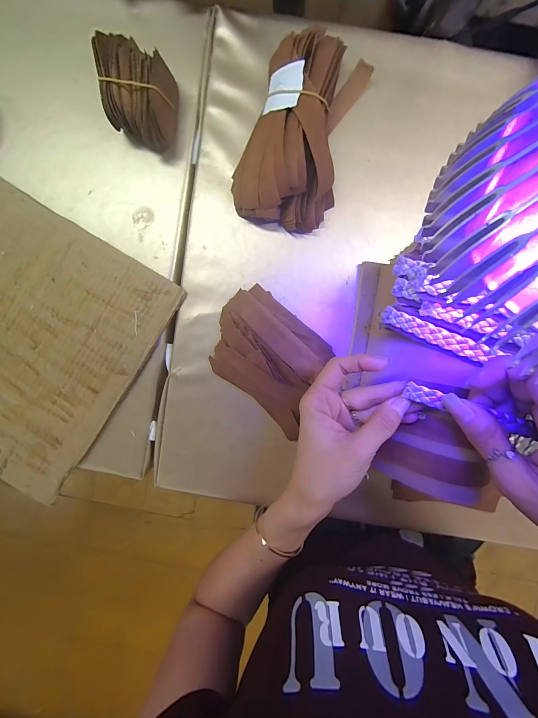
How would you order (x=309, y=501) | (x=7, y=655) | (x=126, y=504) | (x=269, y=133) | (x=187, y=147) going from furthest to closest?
(x=7, y=655), (x=126, y=504), (x=187, y=147), (x=269, y=133), (x=309, y=501)

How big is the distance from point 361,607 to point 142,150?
0.470m

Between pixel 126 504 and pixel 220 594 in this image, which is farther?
pixel 126 504

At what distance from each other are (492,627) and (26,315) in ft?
1.640

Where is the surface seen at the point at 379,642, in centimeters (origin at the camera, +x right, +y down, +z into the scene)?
(7.3, 18.8, 19.0)

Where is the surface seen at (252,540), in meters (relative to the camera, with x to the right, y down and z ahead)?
(-0.015, 0.172, 0.272)

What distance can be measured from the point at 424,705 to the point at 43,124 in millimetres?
577

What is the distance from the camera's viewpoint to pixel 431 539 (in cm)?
36.1

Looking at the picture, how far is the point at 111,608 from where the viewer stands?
3.841 ft

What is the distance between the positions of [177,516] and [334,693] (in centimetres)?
104.0

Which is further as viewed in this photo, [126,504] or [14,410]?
[126,504]

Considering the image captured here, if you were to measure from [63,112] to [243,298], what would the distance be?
0.913ft

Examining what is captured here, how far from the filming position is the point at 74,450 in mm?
337

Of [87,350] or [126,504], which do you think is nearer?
[87,350]

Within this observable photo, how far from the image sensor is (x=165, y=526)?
3.607ft

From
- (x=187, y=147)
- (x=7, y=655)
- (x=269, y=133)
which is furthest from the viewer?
(x=7, y=655)

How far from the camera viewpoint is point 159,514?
1063mm

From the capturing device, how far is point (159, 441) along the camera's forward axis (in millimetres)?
341

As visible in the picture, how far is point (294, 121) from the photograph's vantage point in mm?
260

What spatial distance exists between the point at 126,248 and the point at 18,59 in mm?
217

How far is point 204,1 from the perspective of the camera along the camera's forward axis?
0.947 feet

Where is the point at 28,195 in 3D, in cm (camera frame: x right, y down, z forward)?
(-26.2, -17.9, 31.2)

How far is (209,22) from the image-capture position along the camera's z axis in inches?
11.54
